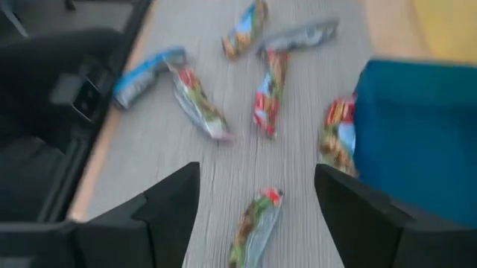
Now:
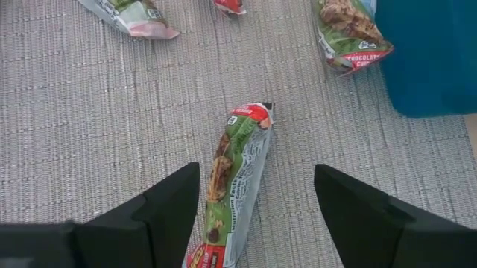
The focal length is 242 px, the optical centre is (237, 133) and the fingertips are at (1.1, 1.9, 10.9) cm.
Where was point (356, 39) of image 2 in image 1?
[339, 165]
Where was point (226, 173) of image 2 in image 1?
[247, 228]
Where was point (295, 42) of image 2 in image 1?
[304, 158]
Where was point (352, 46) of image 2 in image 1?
[337, 168]
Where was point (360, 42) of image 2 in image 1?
[341, 167]
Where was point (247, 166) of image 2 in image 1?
[261, 228]
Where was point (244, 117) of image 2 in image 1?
[264, 196]
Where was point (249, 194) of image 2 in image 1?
[258, 247]
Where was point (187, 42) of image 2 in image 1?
[239, 146]
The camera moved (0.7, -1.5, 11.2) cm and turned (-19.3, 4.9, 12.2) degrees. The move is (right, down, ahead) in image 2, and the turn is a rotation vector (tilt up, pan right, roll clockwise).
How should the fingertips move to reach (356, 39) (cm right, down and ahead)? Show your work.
Match in image 1: (339, 165)
Lens distortion: small
With the camera's turn undone = (339, 165) rotated by (19.3, -4.9, -12.2) degrees = (313, 63)
Parallax in x = 313 − 356 = -43 px
Pixels from centre = 313 − 237 = 76 px
Depth = (focal length × move right − pixels from centre × move ahead) / parallax = (242 × 0.7 − 76 × 11.2) / (-43) = (169.4 − 851.2) / (-43) = -681.8 / (-43) = 15.9 cm
Right of the camera = (x − centre x) × depth / focal length = (356 − 237) × 15.9 / 242 = 7.8 cm
Down from the camera = (y − centre y) × depth / focal length = (39 − 133) × 15.9 / 242 = -6.2 cm
From the fingertips = (right, down, depth) − fingertips = (7.8, -6.2, 15.9) − (1.1, 1.9, 10.9) = (6.7, -8.1, 5.0) cm
Between the fingers? no
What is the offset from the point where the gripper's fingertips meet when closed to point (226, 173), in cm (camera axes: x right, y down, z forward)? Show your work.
Match in image 1: (247, 228)
Lens distortion: small
With the camera's turn undone = (247, 228) rotated by (19.3, -4.9, -12.2) degrees = (236, 141)
Parallax in y = 141 − 173 = -32 px
Pixels from centre = 141 − 133 = 8 px
Depth = (focal length × move down − pixels from centre × move ahead) / parallax = (242 × (-1.5) − 8 × 11.2) / (-32) = (-363 − 89.6) / (-32) = -452.6 / (-32) = 14.1 cm
Right of the camera = (x − centre x) × depth / focal length = (226 − 237) × 14.1 / 242 = -0.6 cm
Down from the camera = (y − centre y) × depth / focal length = (173 − 133) × 14.1 / 242 = 2.3 cm
From the fingertips = (right, down, depth) − fingertips = (-0.6, 2.3, 14.1) − (1.1, 1.9, 10.9) = (-1.7, 0.4, 3.2) cm
Between the fingers? no
